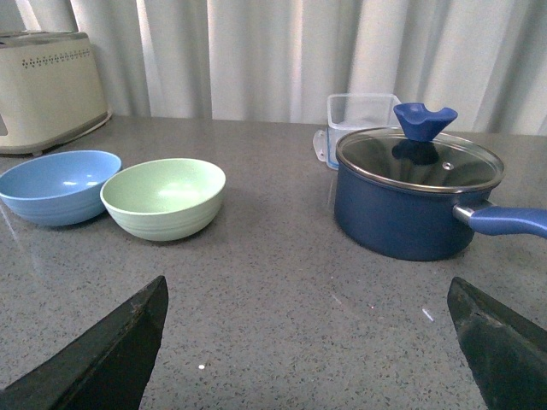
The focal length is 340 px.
[request] In normalised coordinates running from -1 at the left edge to +1 at the right edge, is the blue bowl at pixel [43, 202]'s horizontal coordinate positive or negative?
[reply] negative
[request] Which way should the camera turn, right or left, for the blue bowl at pixel [43, 202] to leave the frame before whatever is at the centre of the current view does?
[reply] right
[request] Would taping a card over the left half of the image leave the green bowl at pixel [162, 200] mostly uncovered?
[reply] no
